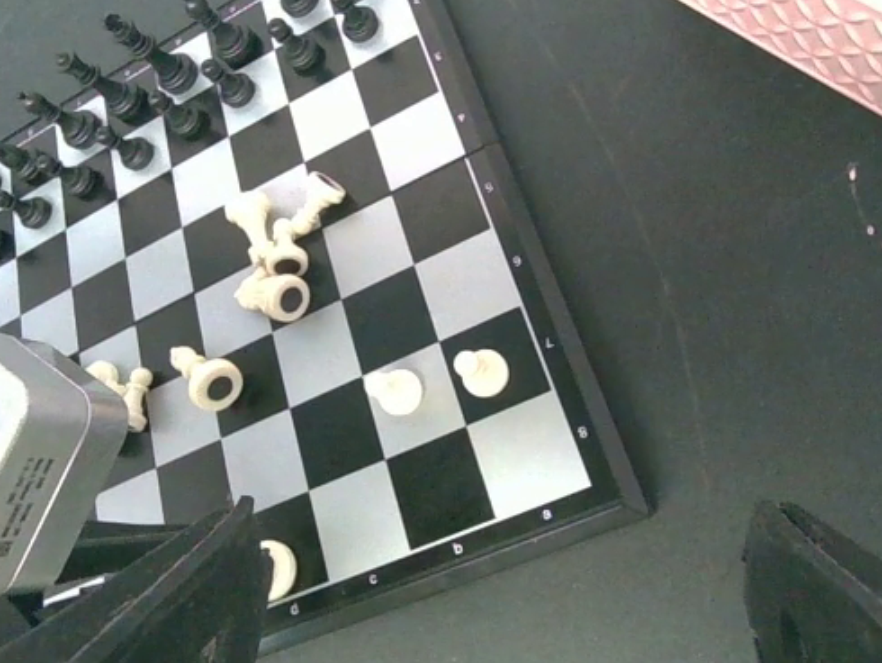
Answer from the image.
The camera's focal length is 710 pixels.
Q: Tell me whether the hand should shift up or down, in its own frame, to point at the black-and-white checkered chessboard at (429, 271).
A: down
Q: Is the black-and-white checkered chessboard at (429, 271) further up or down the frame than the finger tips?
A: up
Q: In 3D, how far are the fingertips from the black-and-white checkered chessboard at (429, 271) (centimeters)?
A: 16.9
